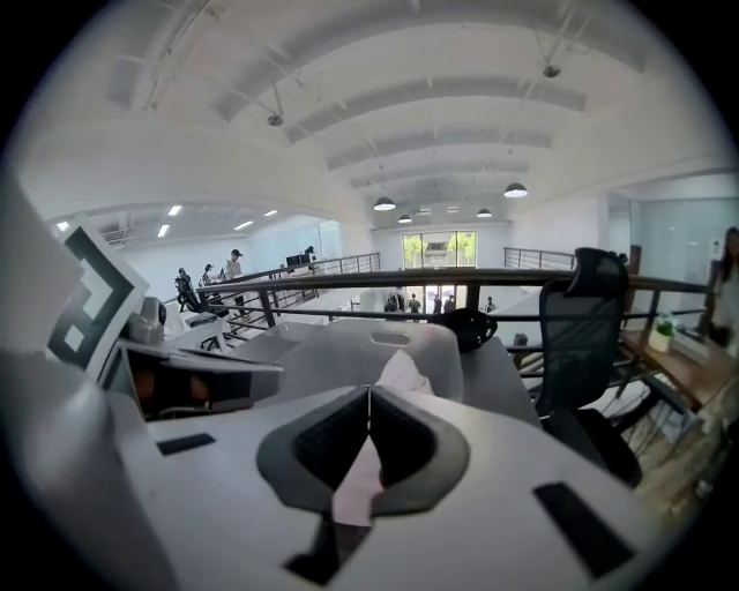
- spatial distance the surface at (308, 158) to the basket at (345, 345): 4636 mm
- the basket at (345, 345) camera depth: 364 mm
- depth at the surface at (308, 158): 3277 mm
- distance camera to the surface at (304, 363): 288 mm
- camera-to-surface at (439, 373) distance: 298 mm
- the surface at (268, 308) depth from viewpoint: 1227 mm
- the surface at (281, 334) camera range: 880 mm
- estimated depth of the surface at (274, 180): 2642 mm
